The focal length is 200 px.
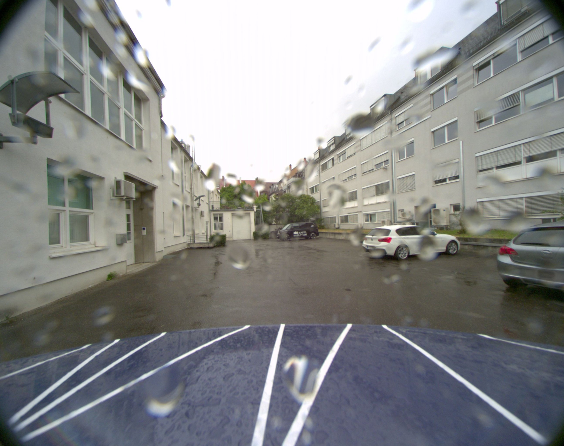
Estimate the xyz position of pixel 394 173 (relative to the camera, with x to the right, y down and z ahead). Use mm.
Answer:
(11159, -5191, 19906)

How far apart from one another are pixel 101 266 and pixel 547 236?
1067 cm

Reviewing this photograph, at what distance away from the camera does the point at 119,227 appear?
6.59 metres

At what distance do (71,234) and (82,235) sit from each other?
0.82 ft

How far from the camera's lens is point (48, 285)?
4233 millimetres

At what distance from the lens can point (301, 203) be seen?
33838mm

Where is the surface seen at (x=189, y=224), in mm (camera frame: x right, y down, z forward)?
(-7982, -35, 16950)

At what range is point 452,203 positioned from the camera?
48.7ft

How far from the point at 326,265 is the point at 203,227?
1791cm

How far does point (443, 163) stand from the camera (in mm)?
15395

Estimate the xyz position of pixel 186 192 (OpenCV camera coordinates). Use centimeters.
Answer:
(-782, -267, 1606)

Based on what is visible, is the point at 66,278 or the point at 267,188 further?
the point at 267,188

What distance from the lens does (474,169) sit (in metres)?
13.5

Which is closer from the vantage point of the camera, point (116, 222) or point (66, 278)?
point (66, 278)

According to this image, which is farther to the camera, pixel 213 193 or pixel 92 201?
pixel 213 193

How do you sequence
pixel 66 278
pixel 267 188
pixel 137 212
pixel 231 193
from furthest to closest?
pixel 267 188 > pixel 231 193 > pixel 137 212 > pixel 66 278

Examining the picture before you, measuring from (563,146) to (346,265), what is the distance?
13009mm

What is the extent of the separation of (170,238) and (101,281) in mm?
6962

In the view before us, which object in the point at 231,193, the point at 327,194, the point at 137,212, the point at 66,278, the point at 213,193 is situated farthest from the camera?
the point at 231,193

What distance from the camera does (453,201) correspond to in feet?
48.7

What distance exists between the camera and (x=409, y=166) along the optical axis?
1817 cm

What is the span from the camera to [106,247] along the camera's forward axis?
597 centimetres

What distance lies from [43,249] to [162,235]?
229 inches
